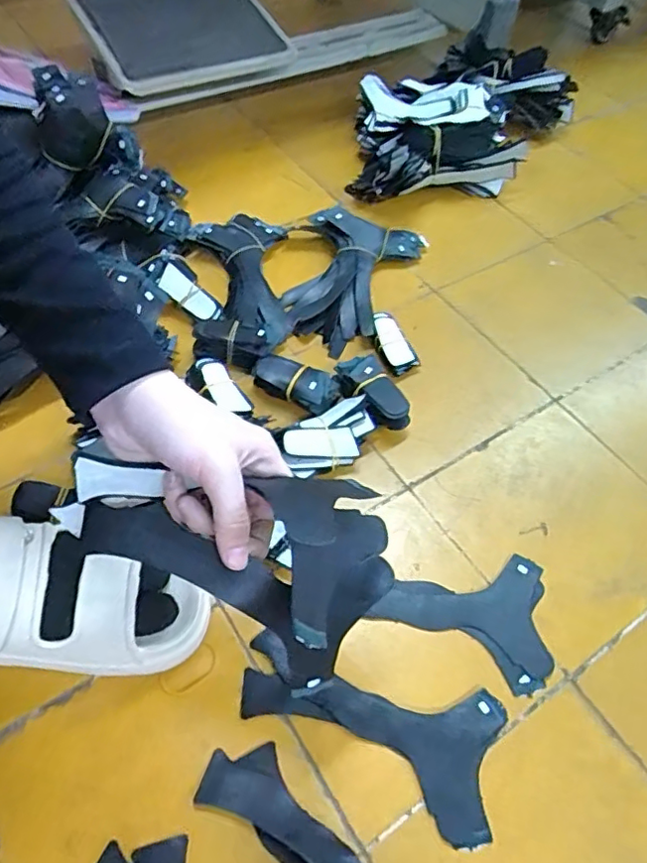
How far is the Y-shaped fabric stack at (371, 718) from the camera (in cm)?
43.2
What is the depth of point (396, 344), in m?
0.632
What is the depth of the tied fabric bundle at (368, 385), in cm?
59.1
